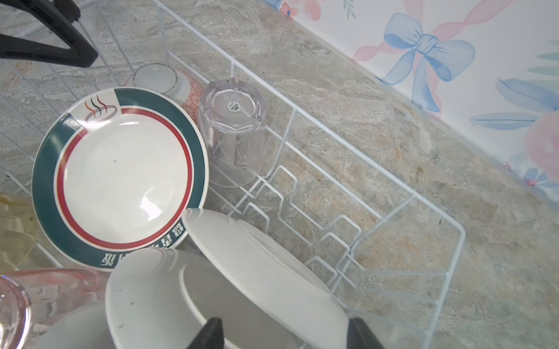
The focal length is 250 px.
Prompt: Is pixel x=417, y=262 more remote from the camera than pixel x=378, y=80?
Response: no

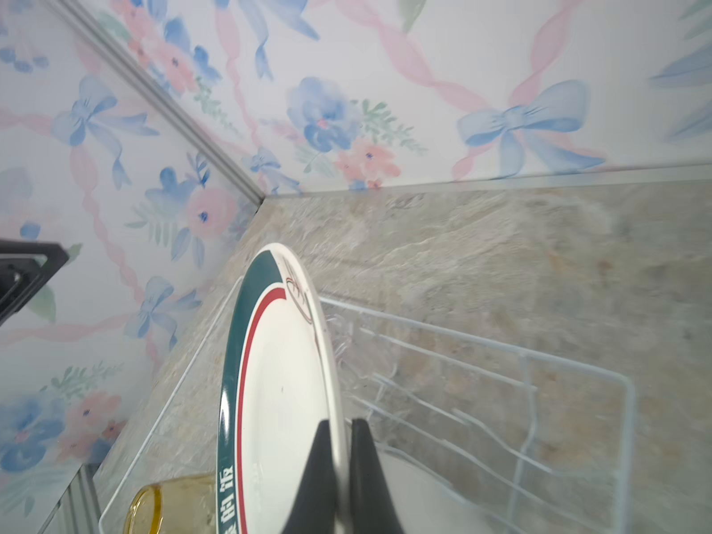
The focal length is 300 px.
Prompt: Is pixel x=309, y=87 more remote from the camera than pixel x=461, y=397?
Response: yes

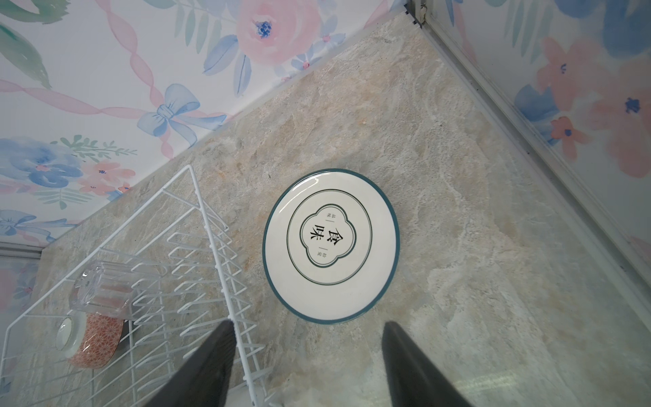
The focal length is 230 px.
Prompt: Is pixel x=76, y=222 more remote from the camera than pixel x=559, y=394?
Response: yes

